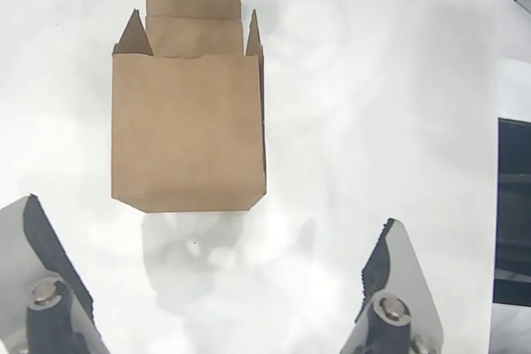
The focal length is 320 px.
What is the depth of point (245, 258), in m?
0.242
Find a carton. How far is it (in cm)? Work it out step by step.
Pixel: (188, 131)
Endpoints: (112, 101), (263, 101)
Span in pixels = 263 - 112 = 151 px
Real span: about 8.3 cm
Distance from the camera = focal length * real span / span in pixels = 320 * 8.3 / 151 = 17.6 cm
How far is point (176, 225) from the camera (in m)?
0.242
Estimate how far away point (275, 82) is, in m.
0.259
